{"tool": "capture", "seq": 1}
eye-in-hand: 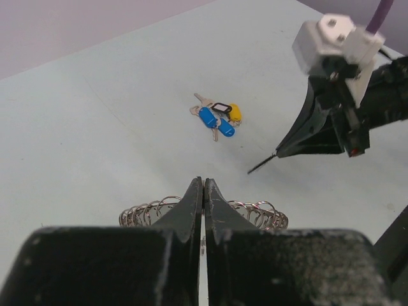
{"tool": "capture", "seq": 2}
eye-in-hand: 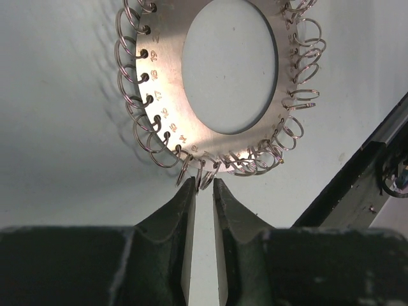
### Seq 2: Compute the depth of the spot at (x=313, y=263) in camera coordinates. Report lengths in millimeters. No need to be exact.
32mm, roughly.

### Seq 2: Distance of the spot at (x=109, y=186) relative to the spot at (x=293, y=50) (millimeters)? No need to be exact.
Estimated: 170mm.

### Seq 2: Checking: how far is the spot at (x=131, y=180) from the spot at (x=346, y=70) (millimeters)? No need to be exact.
I get 239mm.

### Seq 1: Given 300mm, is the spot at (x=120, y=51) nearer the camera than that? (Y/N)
N

